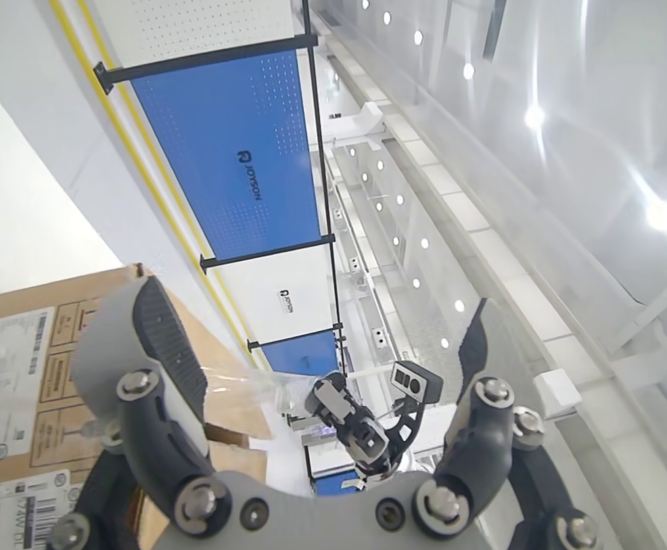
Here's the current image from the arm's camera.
1. Depth reading at pixel (9, 347)? A rough figure will do.
0.2 meters from the camera.
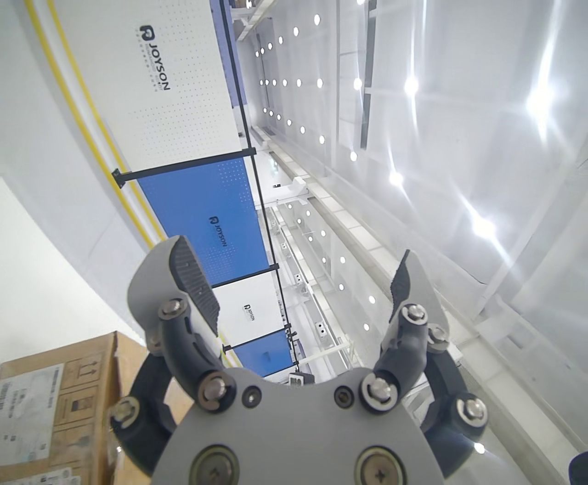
2. Depth reading at pixel (83, 176)? A rough figure will do.
1.4 meters from the camera.
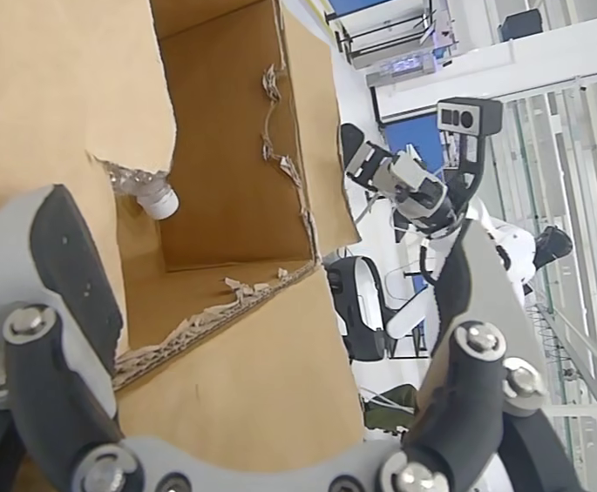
3. Depth reading at pixel (571, 387)? A rough figure will do.
8.2 meters from the camera.
